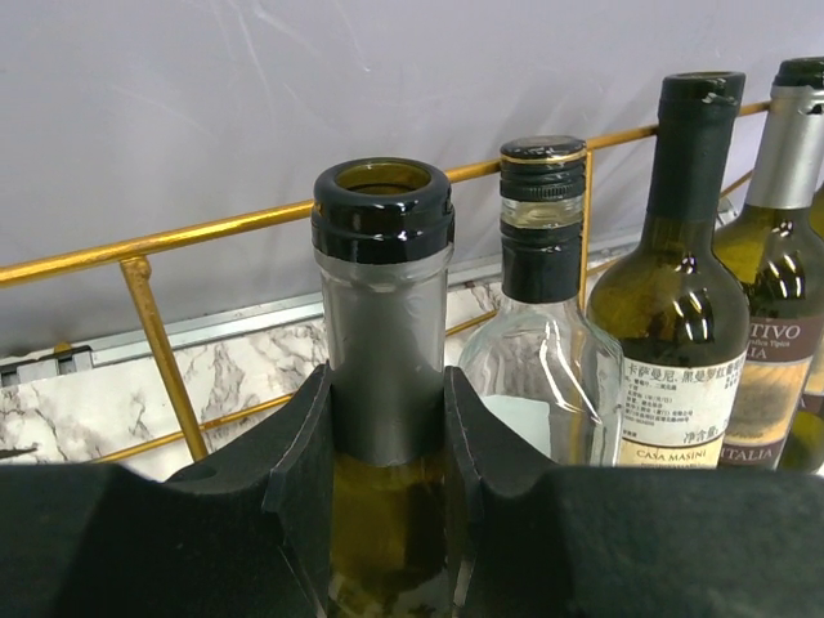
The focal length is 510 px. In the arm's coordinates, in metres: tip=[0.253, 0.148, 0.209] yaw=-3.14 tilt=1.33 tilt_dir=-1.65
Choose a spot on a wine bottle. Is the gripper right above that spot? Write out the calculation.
Wine bottle: at (381, 213)
Where the gripper would land: (393, 379)
Error right in the picture ≈ -0.022 m
Error up in the picture ≈ 0.007 m
Picture right, in the arm's axes = (cos(yaw), sin(yaw)) = (cos(-3.14), sin(-3.14)) = (-1.000, -0.002)
Picture up, in the arm's axes = (-sin(yaw), cos(yaw)) = (0.002, -1.000)
Move = error right × picture right + error up × picture up = -0.022 × (-1.000, -0.002) + 0.007 × (0.002, -1.000) = (0.022, -0.007) m
Goal = tip + move = (0.253, 0.148) + (0.022, -0.007) = (0.275, 0.141) m
Length of the move = √(0.022² + (-0.007)²) = 0.023 m
Lined up (within 0.02 m)? 0.023 ≥ 0.02, so no
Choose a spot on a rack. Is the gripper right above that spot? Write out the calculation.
Rack: at (130, 254)
Where the gripper would land: (393, 379)
Error right in the picture ≈ -0.074 m
Error up in the picture ≈ 0.021 m
Picture right, in the arm's axes = (cos(yaw), sin(yaw)) = (cos(-3.14), sin(-3.14)) = (-1.000, -0.002)
Picture up, in the arm's axes = (-sin(yaw), cos(yaw)) = (0.002, -1.000)
Move = error right × picture right + error up × picture up = -0.074 × (-1.000, -0.002) + 0.021 × (0.002, -1.000) = (0.074, -0.021) m
Goal = tip + move = (0.253, 0.148) + (0.074, -0.021) = (0.327, 0.127) m
Length of the move = √(0.074² + (-0.021)²) = 0.077 m
Lined up (within 0.02 m)? 0.077 ≥ 0.02, so no
